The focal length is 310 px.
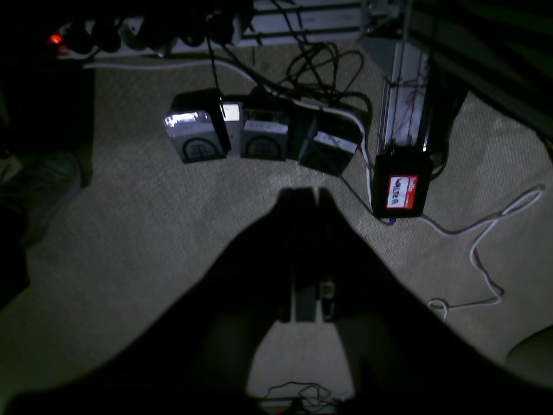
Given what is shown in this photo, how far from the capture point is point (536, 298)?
0.930 m

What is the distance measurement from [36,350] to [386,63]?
4.955 feet

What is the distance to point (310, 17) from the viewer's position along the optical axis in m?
0.438

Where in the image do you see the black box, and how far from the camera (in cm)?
[402,187], 58.7 cm

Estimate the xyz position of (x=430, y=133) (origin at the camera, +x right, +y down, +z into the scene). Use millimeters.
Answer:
(275, -133, 541)

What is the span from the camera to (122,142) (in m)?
0.717

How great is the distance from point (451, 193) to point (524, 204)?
19.2cm

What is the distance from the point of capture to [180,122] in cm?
59.3

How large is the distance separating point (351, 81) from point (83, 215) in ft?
2.439

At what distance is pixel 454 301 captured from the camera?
965 millimetres

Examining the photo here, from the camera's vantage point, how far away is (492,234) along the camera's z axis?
31.62 inches

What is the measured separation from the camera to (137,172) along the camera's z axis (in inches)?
29.94

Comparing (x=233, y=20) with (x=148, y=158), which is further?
(x=148, y=158)

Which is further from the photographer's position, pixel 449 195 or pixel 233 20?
pixel 449 195

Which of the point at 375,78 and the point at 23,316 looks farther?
the point at 23,316

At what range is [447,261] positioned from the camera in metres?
0.871

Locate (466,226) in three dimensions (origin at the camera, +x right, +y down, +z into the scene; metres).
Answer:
(0.505, 0.051, 0.793)

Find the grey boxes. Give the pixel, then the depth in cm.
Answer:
(197, 138), 61.2 cm

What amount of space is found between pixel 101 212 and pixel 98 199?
4.3 cm
